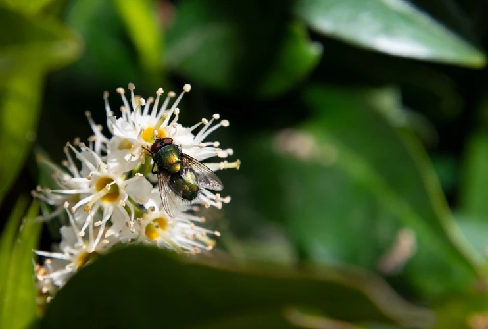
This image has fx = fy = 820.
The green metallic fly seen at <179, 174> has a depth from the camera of 10.4 centimeters.
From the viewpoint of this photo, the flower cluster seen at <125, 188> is 9.6 centimeters away.
